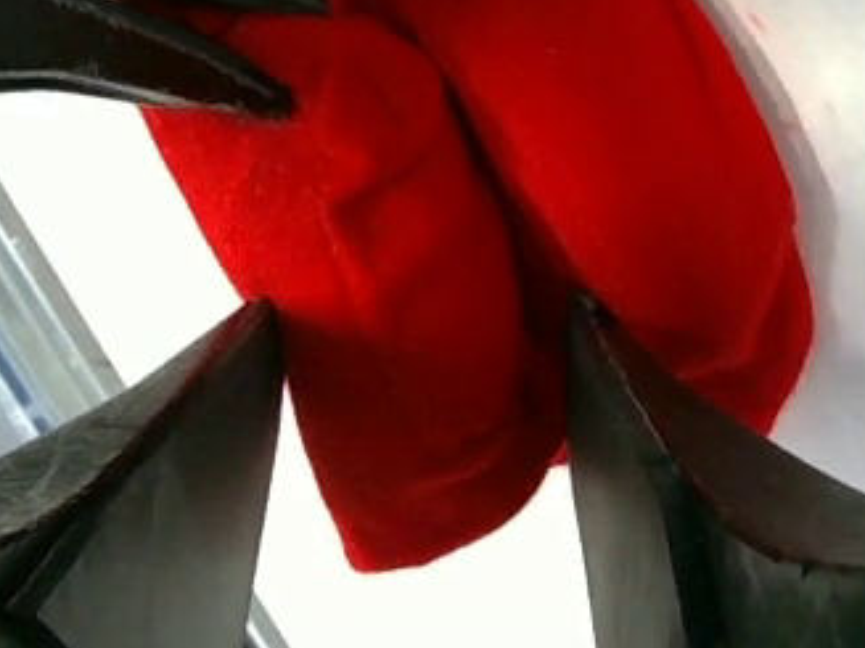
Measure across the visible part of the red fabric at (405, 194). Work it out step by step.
Real size ≈ 7.0 cm
Endpoints: (231, 275), (724, 47)
Apparent size = √((724 - 231)² + (275 - 47)²) = 543 px
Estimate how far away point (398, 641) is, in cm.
25.4
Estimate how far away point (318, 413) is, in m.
0.137
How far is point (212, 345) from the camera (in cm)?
12.7
